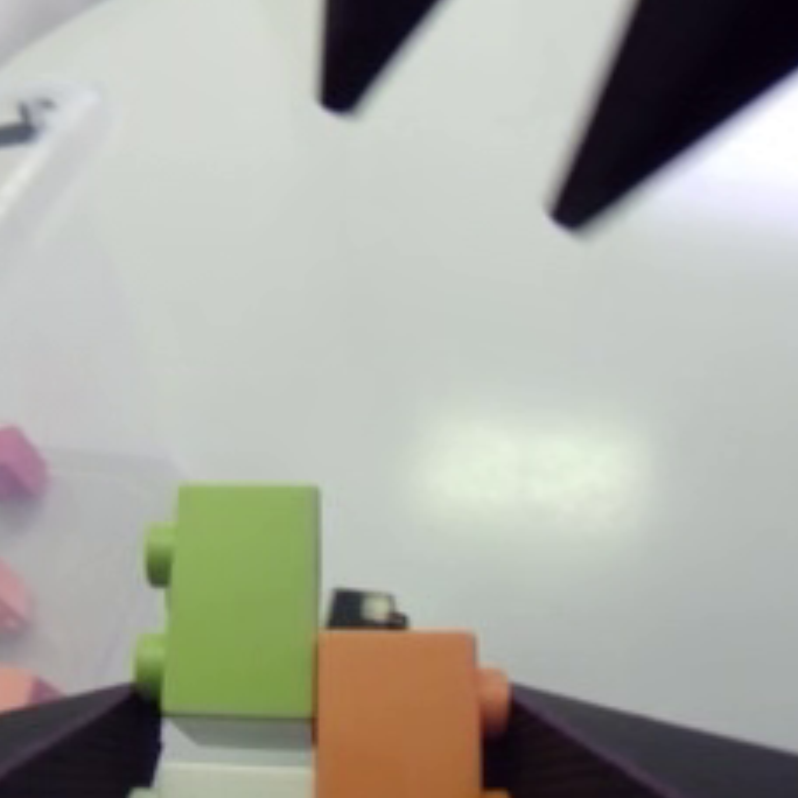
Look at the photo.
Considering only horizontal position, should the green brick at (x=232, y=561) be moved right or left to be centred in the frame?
Right
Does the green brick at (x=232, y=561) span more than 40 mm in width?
No
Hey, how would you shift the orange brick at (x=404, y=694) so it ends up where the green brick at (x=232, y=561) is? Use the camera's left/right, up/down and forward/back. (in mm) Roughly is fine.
Left by 21 mm, up by 15 mm and forward by 8 mm
